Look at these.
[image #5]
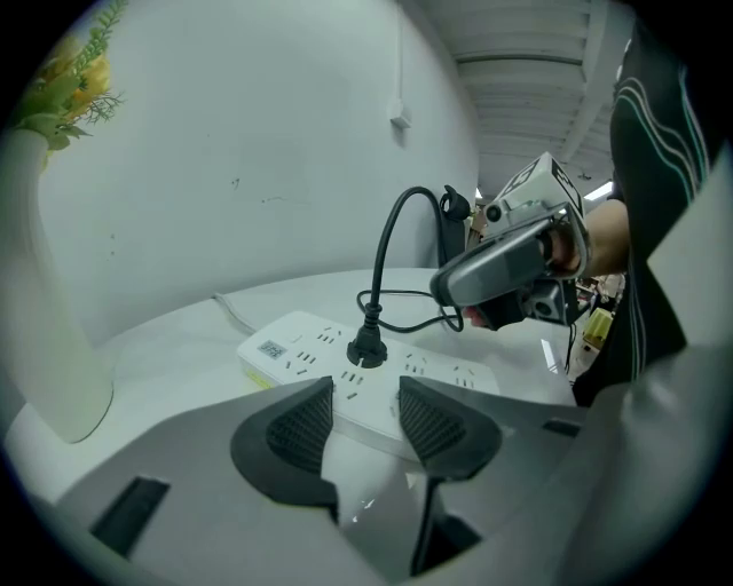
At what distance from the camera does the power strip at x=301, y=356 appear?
13.7 cm
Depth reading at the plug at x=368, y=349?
12.3 cm
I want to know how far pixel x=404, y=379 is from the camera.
10.0 cm
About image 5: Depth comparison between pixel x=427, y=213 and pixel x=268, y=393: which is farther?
Pixel x=427, y=213
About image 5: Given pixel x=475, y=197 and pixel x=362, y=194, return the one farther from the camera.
Pixel x=475, y=197
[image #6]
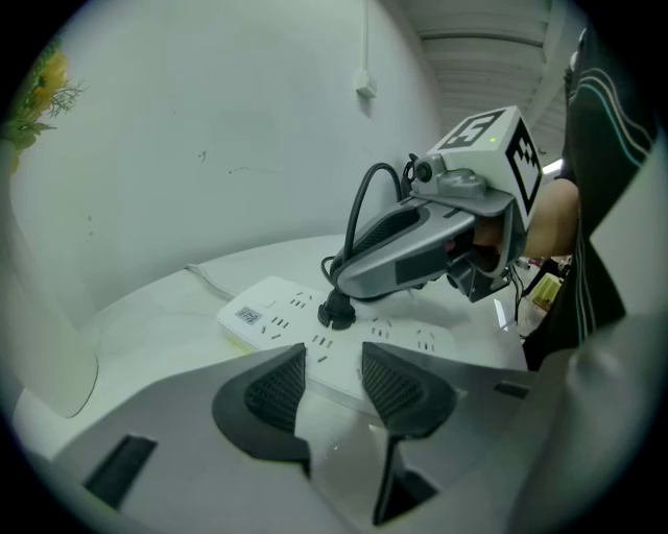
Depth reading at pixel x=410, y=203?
13.3 cm
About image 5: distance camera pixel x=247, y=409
5.3 cm
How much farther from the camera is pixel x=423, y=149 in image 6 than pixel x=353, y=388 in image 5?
98.5 cm
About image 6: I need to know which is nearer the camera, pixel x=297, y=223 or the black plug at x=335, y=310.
The black plug at x=335, y=310
